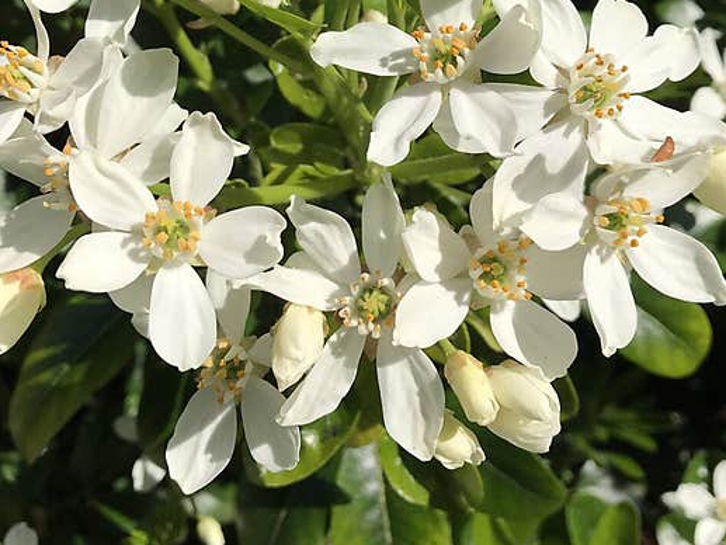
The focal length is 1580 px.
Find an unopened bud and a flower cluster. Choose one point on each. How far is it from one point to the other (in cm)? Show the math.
Unopened bud: at (524, 406), depth ≈ 22.1 cm
Flower cluster: at (430, 75), depth ≈ 22.3 cm
Offset in the image plane ≈ 4.8 cm
Depth offset = 22.3 − 22.1 = 0.2 cm
Total distance = √(offset in the image plane² + depth offset²) = √(4.8² + 0.2²) = 4.8 cm
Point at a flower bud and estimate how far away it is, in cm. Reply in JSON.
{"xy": [6, 311], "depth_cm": 22.3}
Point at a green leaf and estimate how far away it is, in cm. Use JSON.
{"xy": [66, 368], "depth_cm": 27.8}
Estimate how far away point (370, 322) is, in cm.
22.7
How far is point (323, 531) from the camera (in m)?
0.295
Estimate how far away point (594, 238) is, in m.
0.228
